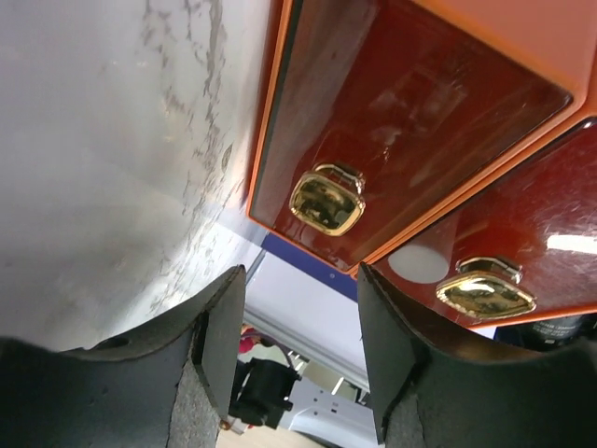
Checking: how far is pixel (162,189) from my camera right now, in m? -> 0.095 m.
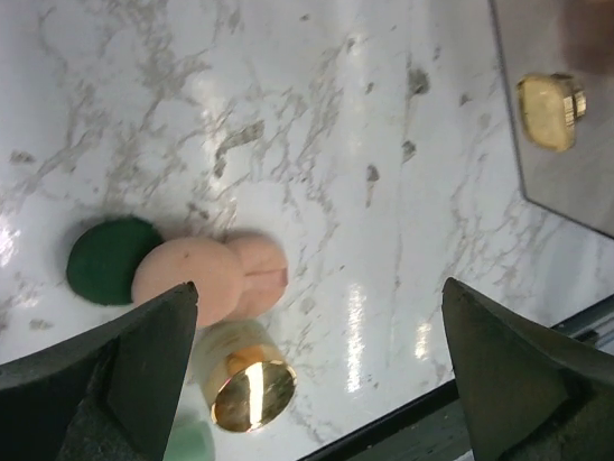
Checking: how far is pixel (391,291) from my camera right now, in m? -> 0.362 m.
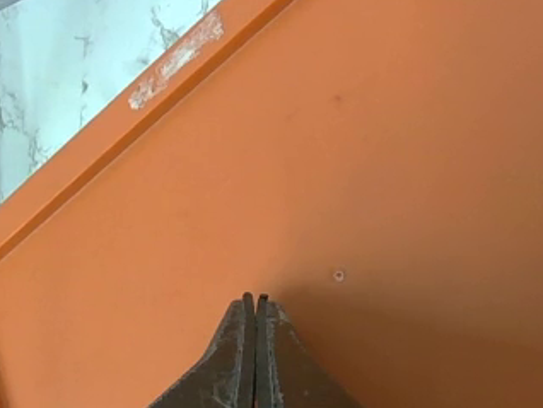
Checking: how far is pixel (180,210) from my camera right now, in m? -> 0.173 m.
